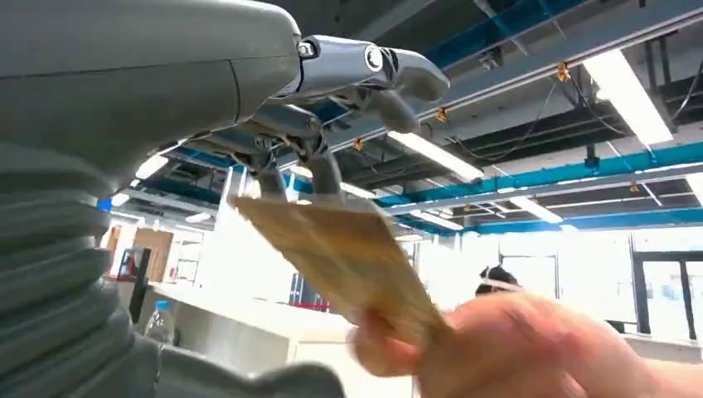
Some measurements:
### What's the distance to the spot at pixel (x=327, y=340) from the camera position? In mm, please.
400 millimetres.

